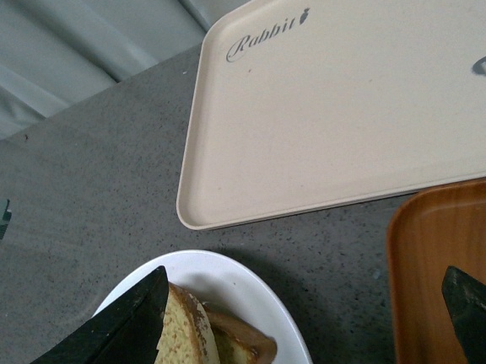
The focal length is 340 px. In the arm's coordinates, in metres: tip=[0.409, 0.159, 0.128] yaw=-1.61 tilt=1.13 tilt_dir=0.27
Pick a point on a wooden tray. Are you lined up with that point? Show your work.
Wooden tray: at (475, 225)
Where the gripper would land if lowered straight down: (391, 326)
Gap right in the image: about 0.053 m
Gap up in the image: about 0.052 m
Image right, in the arm's axes = (cos(yaw), sin(yaw)) = (cos(-1.61), sin(-1.61)) = (-0.039, -0.999)
Image up, in the arm's axes = (-sin(yaw), cos(yaw)) = (0.999, -0.039)
Move = gap right * image right + gap up * image up = 0.053 * (-0.039, -0.999) + 0.052 * (0.999, -0.039) = (0.050, -0.055) m
Target = tip + move = (0.409, 0.159) + (0.050, -0.055) = (0.459, 0.104) m
Distance to move = sqrt(0.050^2 + (-0.055)^2) = 0.074 m
Lined up (within 0.02 m)? 0.074 >= 0.02, so no
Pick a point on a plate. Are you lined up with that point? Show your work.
Plate: at (216, 279)
Where the gripper would land if lowered straight down: (391, 326)
Gap right in the image: about -0.111 m
Gap up in the image: about 0.038 m
Image right, in the arm's axes = (cos(yaw), sin(yaw)) = (cos(-1.61), sin(-1.61)) = (-0.039, -0.999)
Image up, in the arm's axes = (-sin(yaw), cos(yaw)) = (0.999, -0.039)
Move = gap right * image right + gap up * image up = -0.111 * (-0.039, -0.999) + 0.038 * (0.999, -0.039) = (0.042, 0.109) m
Target = tip + move = (0.409, 0.159) + (0.042, 0.109) = (0.451, 0.268) m
Distance to move = sqrt(0.042^2 + 0.109^2) = 0.117 m
Lined up (within 0.02 m)? 0.117 >= 0.02, so no
